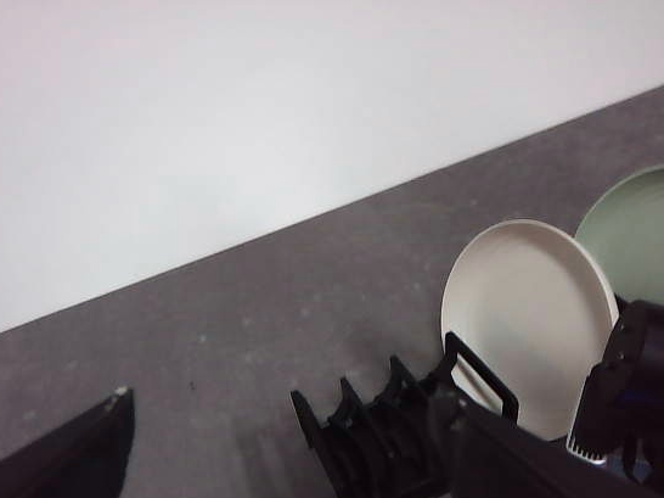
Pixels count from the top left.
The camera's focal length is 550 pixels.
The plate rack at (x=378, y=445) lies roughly 42.7 cm from the fingertips.
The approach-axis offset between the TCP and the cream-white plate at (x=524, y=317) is 35.9 cm.
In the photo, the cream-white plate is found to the right of the gripper.
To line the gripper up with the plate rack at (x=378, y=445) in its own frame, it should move 9.1 cm to the right and 25.1 cm down.
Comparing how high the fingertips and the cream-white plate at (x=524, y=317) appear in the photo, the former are lower.
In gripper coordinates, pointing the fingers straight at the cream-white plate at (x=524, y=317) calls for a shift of 22.3 cm to the right and 12.9 cm down.
